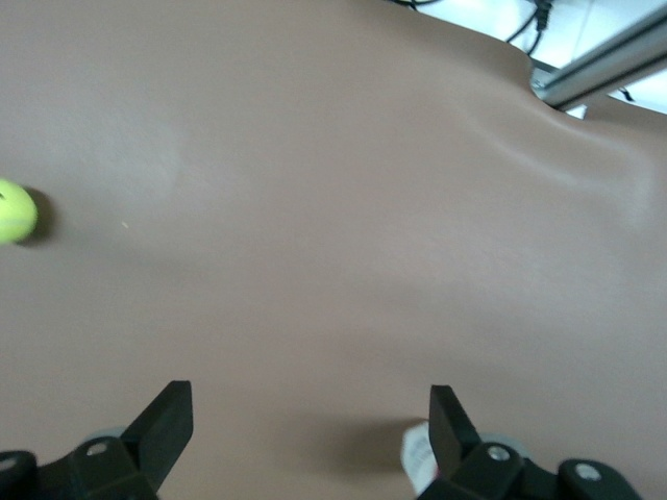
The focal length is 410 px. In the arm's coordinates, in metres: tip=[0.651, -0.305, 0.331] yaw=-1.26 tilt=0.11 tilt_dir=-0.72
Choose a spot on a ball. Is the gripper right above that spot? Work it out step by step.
Ball: at (17, 205)
Spot straight below the gripper: (303, 297)
Gap right in the picture ~ -0.298 m
Gap up in the picture ~ 0.110 m
Picture right, in the arm's axes = (cos(yaw), sin(yaw)) = (cos(-1.26), sin(-1.26)) = (0.306, -0.952)
Picture up, in the arm's axes = (-sin(yaw), cos(yaw)) = (0.952, 0.306)
Move = gap right * picture right + gap up * picture up = -0.298 * (0.306, -0.952) + 0.110 * (0.952, 0.306) = (0.014, 0.317) m
New position = tip + move = (0.651, -0.305) + (0.014, 0.317) = (0.665, 0.012) m
Distance to move = sqrt(0.014**2 + 0.317**2) = 0.317 m
Lined up (within 0.02 m)? 0.317 >= 0.02, so no
